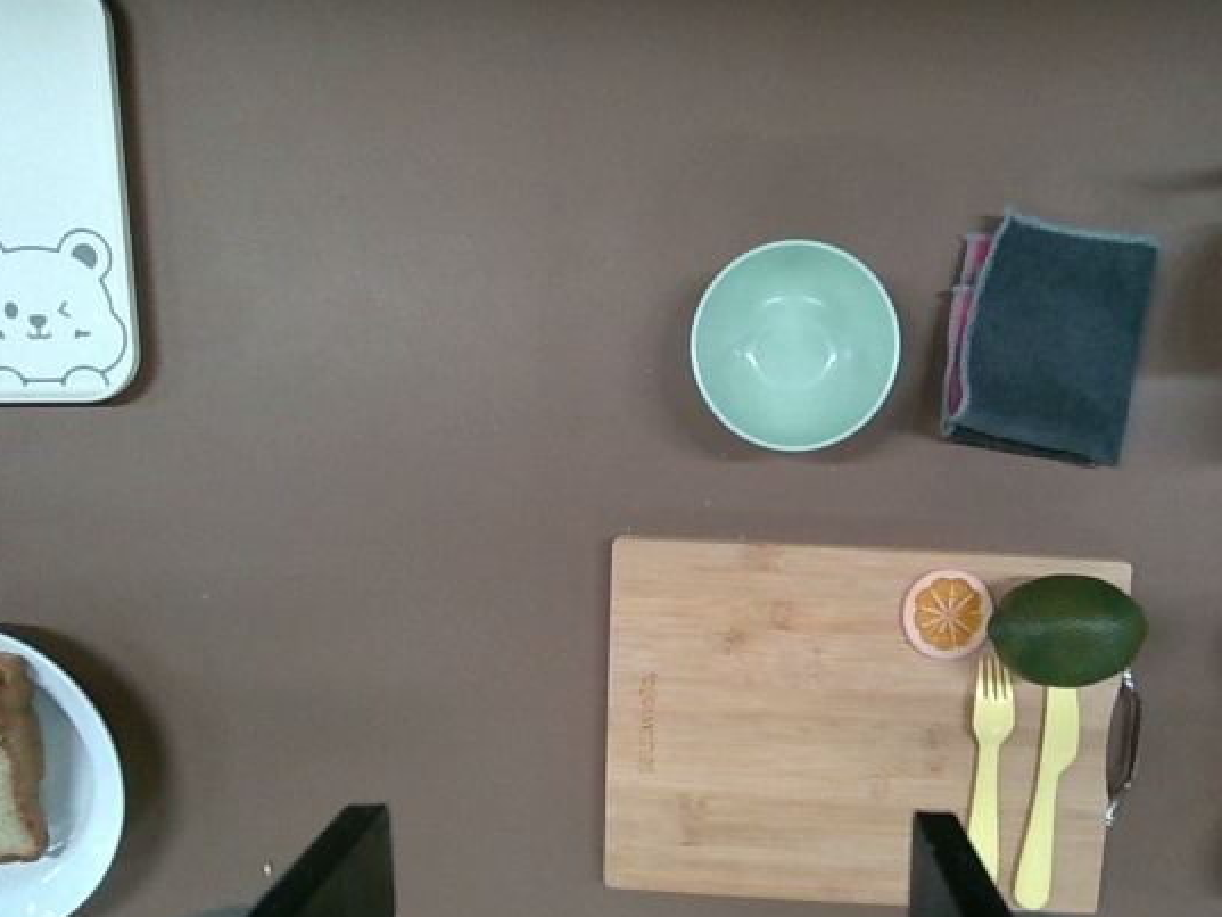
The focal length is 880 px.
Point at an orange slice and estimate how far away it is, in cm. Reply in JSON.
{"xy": [947, 604], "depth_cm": 55.6}
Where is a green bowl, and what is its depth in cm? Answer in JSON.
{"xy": [795, 326], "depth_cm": 54.6}
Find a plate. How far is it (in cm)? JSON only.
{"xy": [83, 792], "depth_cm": 59.4}
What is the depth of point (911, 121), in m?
0.54
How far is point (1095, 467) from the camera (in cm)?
56.1
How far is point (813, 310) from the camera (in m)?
0.54
